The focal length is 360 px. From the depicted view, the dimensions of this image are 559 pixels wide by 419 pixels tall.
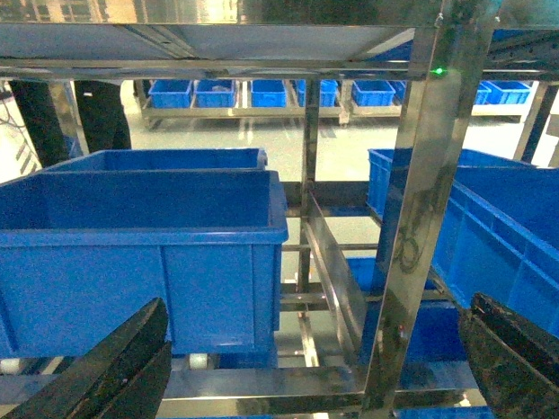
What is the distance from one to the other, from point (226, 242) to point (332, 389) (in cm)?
22.0

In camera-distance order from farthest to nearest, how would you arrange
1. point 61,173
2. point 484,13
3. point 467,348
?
point 61,173 > point 484,13 > point 467,348

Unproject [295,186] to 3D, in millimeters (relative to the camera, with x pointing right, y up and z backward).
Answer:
(49, 68, -1112)

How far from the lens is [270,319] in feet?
1.475

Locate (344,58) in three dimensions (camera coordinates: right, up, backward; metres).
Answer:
(0.090, 0.208, -0.506)

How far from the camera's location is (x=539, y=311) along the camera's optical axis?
36.9cm

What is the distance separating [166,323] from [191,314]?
1.175 feet

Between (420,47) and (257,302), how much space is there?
0.316 m

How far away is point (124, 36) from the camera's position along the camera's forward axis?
1.094 ft

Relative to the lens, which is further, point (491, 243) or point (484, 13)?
point (491, 243)

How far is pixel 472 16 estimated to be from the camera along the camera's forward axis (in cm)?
23.0

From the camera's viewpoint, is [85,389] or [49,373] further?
[49,373]

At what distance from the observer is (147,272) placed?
16.29 inches

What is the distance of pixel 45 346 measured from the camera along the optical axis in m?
0.452

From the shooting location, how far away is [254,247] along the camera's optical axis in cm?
40.5

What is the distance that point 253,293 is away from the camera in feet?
1.410

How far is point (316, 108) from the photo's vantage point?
3.239 ft

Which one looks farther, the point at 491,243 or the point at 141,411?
the point at 491,243

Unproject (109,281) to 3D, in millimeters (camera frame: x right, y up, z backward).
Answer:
(-196, -84, -420)

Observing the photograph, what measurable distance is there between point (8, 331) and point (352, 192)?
2.986 ft

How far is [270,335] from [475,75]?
0.360 m

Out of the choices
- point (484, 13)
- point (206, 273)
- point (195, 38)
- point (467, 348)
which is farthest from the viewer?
point (206, 273)

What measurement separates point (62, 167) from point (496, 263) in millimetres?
866
